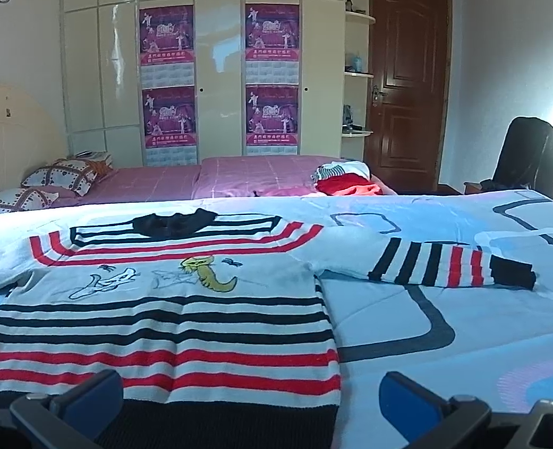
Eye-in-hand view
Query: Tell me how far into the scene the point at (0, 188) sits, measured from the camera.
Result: 167.4 cm
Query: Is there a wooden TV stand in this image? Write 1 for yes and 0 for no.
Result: 0
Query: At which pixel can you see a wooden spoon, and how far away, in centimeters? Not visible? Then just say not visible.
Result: not visible
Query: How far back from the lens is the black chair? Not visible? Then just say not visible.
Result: 247.3 cm
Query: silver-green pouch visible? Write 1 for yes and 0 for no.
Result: 0
